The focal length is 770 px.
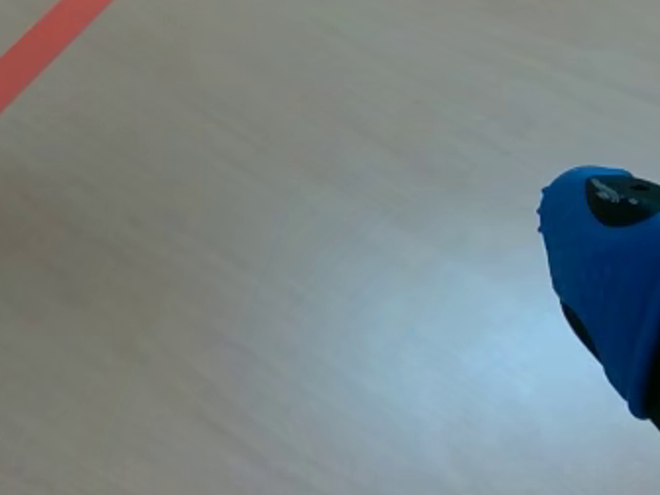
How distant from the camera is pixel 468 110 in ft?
1.177

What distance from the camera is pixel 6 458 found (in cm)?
27.3

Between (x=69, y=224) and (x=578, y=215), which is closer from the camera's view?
(x=578, y=215)

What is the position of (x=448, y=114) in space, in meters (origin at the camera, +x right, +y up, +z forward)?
(0.055, 0.062, 0.356)

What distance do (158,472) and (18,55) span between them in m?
0.194

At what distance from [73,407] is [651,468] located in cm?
21.9

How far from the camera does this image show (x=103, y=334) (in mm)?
295

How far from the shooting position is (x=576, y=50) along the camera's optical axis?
383 millimetres

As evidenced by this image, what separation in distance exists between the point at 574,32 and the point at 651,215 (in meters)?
0.326

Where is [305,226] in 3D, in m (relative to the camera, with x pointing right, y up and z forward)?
(-0.010, 0.009, 0.324)

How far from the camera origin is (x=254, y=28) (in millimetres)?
361

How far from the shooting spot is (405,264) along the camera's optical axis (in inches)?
12.76

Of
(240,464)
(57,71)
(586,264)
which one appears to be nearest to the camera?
(586,264)

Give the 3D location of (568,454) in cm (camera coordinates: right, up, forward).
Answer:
(9.0, -7.8, 30.3)

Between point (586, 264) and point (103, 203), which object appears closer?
point (586, 264)

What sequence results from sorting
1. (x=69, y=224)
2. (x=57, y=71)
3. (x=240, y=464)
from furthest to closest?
(x=57, y=71), (x=69, y=224), (x=240, y=464)

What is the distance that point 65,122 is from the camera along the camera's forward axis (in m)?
0.328

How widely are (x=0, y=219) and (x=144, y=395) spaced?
0.094 metres

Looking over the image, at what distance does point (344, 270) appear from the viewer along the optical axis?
32.0 cm

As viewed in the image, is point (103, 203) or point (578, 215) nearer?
point (578, 215)

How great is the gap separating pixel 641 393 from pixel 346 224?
233mm

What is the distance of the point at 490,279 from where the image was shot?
0.326 meters

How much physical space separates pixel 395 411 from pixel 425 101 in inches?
5.67
